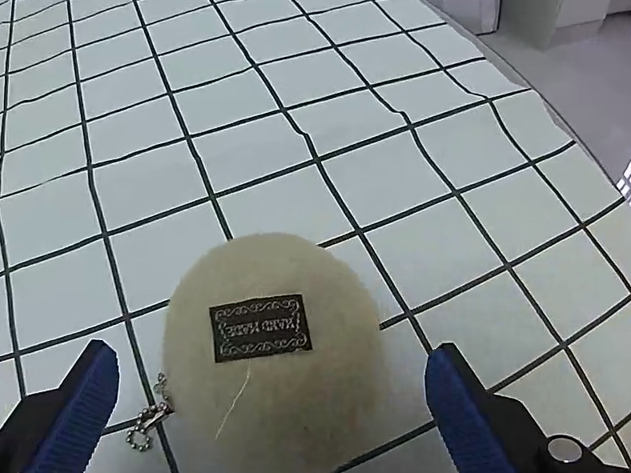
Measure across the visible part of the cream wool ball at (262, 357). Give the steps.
True size ~ 5.6 cm
Opposite edges: (162, 351), (378, 364)
Size in the image = sqrt((378 - 162)**2 + (364 - 351)**2) = 216 px
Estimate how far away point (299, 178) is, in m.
0.205
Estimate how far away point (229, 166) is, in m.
0.210
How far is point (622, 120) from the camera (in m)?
1.254
